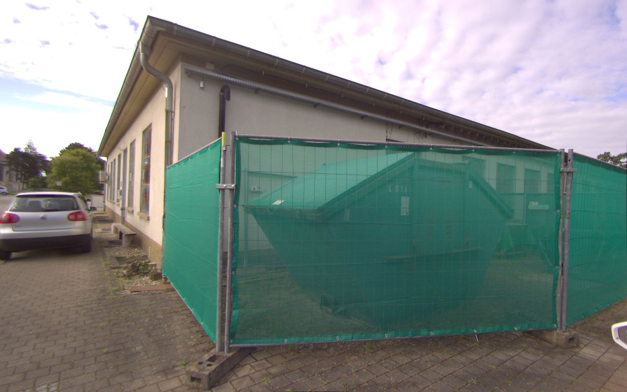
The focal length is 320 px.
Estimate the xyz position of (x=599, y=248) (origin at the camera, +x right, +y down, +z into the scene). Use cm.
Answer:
(362, 61, 410)

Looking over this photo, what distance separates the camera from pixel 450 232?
10.8 feet

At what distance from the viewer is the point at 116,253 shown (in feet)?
24.9

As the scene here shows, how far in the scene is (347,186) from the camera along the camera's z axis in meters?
3.08

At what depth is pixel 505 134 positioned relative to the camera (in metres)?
11.9

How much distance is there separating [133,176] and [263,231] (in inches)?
353

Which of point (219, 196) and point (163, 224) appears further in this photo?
point (163, 224)

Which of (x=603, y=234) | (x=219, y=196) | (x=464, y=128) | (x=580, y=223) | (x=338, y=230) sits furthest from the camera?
(x=464, y=128)

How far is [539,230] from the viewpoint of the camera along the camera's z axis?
3.35m

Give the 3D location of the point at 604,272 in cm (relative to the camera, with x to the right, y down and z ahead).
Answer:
(383, 94, 426)

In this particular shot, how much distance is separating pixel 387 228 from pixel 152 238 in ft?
19.4

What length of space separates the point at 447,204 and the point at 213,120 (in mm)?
4489

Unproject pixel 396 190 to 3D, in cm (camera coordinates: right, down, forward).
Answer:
(82, -7, 328)

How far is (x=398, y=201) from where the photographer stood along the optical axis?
3.30 meters

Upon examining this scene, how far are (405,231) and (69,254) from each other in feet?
25.7

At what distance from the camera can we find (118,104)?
997 cm

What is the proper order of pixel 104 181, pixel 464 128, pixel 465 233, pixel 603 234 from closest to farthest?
pixel 465 233 < pixel 603 234 < pixel 464 128 < pixel 104 181

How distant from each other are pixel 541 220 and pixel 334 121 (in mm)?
5104

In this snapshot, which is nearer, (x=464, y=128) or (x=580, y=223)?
(x=580, y=223)

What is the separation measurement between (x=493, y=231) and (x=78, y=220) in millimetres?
8667

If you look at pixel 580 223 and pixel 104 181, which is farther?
pixel 104 181

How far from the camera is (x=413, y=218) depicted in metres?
3.38

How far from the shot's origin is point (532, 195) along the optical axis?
3.37 meters
